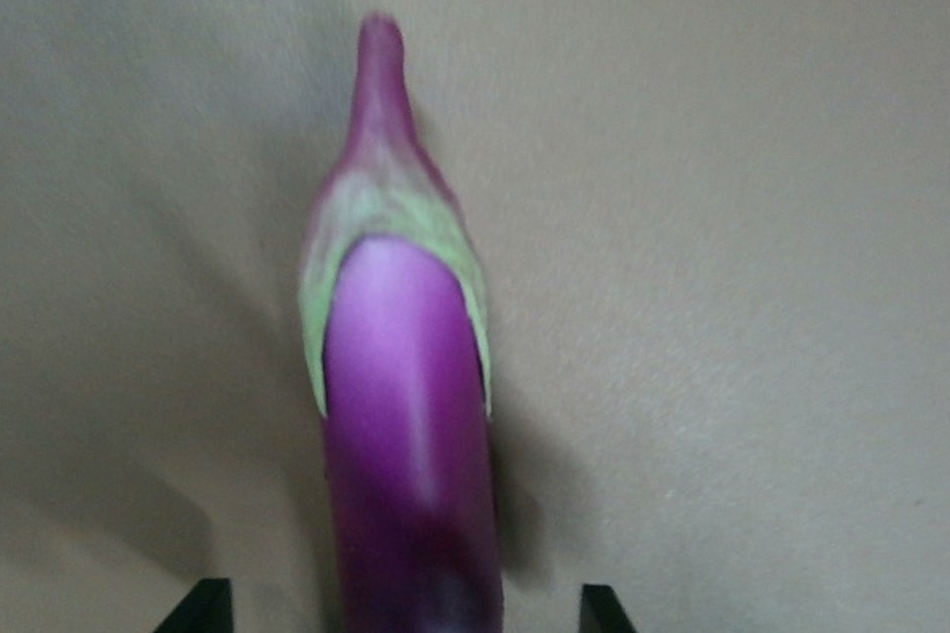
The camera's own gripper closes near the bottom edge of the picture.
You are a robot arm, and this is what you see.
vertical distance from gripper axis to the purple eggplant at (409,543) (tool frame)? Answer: 38 millimeters up
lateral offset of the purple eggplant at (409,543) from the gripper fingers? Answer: 4 millimeters right
